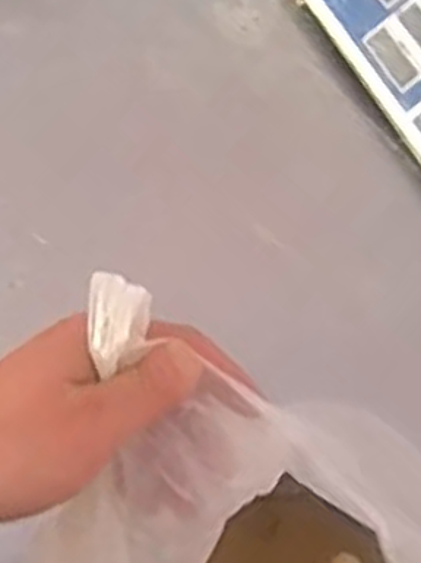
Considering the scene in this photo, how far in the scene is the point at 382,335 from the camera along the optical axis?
3.027ft

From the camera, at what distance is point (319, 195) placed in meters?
0.947

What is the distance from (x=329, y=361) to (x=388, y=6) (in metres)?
0.333

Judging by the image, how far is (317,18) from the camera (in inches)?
36.14

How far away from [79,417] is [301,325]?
588 millimetres

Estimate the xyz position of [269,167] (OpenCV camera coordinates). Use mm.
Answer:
(58, -112, 960)

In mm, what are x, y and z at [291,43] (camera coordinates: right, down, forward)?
(80, -231, 937)

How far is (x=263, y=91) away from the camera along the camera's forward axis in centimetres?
95.0

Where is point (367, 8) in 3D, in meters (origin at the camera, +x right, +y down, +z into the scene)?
(0.148, -0.255, 0.904)

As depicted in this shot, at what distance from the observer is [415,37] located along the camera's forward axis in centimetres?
89.4

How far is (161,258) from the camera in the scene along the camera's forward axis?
0.980 m

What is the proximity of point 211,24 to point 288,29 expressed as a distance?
7.7 centimetres

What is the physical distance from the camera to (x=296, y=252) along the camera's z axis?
95.7 cm

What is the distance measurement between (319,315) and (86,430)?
58.5 centimetres

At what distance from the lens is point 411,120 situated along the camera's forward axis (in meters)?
0.906

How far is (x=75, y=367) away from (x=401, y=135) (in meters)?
0.591

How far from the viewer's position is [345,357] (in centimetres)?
93.1
